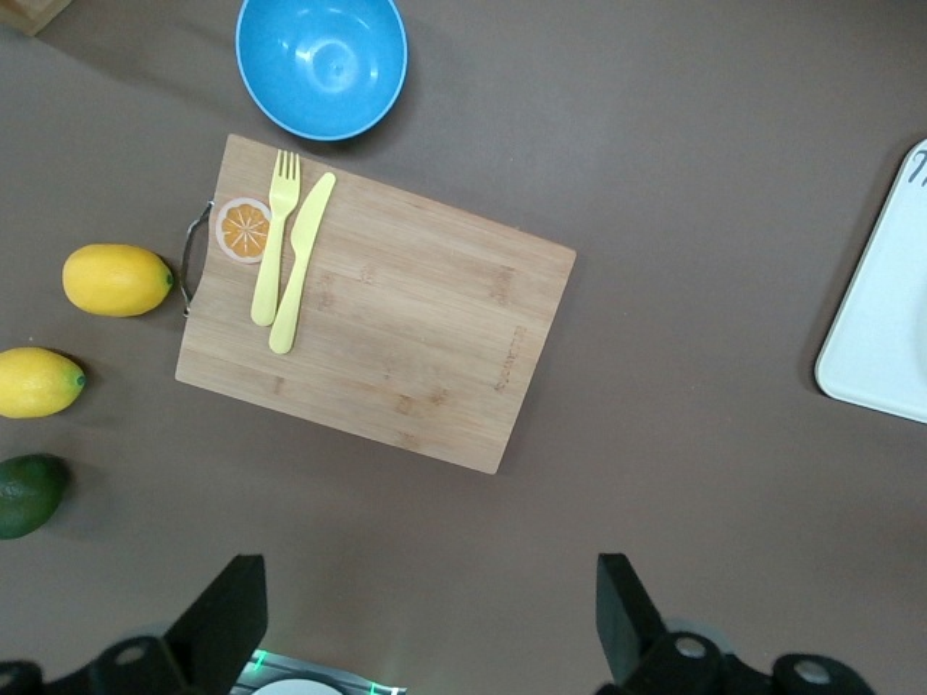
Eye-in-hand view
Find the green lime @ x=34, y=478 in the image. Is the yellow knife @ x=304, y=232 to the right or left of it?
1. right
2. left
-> 1. right
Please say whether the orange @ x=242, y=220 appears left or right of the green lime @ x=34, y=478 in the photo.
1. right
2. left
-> 1. right
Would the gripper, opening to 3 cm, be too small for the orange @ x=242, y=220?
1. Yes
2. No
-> 1. Yes
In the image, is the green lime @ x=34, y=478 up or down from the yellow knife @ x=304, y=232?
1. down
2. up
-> 1. down
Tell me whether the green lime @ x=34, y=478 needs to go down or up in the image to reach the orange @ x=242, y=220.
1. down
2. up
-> 2. up
